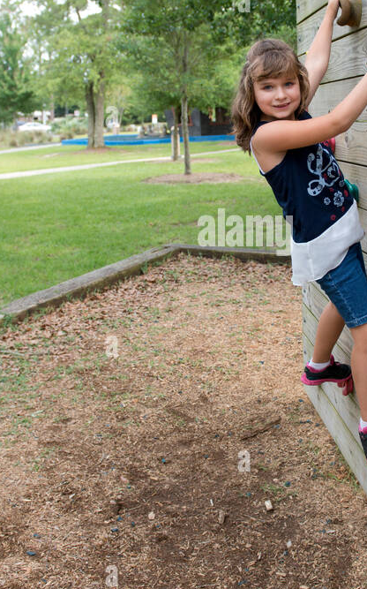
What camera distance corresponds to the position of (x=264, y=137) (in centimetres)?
272

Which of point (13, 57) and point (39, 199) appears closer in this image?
point (39, 199)

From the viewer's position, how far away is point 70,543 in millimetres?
3286

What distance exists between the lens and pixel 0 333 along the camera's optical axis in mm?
6259

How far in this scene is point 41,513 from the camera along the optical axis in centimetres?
354

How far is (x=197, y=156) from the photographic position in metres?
25.7

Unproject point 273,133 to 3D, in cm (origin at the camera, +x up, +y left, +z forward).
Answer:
(58, -32, 269)

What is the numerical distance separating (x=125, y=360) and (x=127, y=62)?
12.9 m

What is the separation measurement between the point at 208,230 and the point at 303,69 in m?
7.63

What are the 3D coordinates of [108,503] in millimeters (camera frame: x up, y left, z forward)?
(-977, 343, 3592)

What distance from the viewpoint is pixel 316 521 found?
10.8 feet

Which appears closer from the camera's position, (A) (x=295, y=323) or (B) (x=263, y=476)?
(B) (x=263, y=476)

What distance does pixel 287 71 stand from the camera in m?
2.73

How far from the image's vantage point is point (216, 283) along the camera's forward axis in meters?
7.77

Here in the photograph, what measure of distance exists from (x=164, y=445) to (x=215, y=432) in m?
0.31

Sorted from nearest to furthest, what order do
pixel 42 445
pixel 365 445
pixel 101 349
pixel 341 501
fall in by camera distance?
pixel 365 445 < pixel 341 501 < pixel 42 445 < pixel 101 349

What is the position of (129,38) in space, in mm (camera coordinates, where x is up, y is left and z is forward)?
(5708, 1197, 16785)

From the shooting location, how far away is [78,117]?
232 ft

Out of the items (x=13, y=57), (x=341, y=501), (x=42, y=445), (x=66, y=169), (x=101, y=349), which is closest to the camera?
(x=341, y=501)

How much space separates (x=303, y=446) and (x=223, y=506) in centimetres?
75

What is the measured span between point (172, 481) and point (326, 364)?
100cm

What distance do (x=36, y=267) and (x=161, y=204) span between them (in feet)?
17.1
